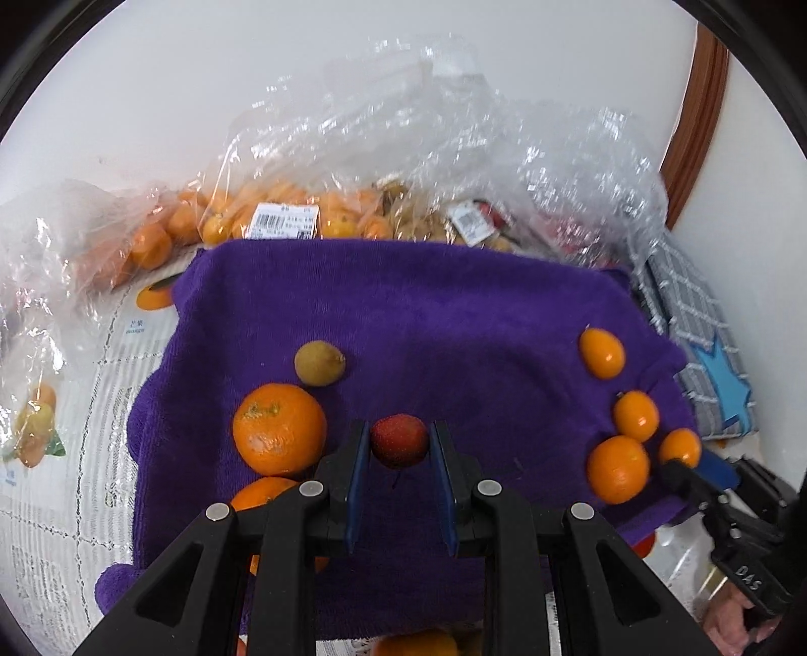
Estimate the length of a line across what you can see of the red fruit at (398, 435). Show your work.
Physical span ≈ 2.0 cm
Opposite edges: (393, 415), (406, 467)
Span in pixels = √((406 - 393)² + (467 - 415)²) = 54 px
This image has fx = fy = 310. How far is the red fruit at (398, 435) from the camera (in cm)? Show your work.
Depth = focal length × physical span / span in pixels = 310 × 2.0 / 54 = 11.5 cm
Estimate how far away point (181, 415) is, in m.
0.11
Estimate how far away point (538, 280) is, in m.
0.23
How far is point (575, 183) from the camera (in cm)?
23.8
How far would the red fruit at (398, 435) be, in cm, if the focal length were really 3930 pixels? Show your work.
Depth = focal length × physical span / span in pixels = 3930 × 2.0 / 54 = 145.6 cm
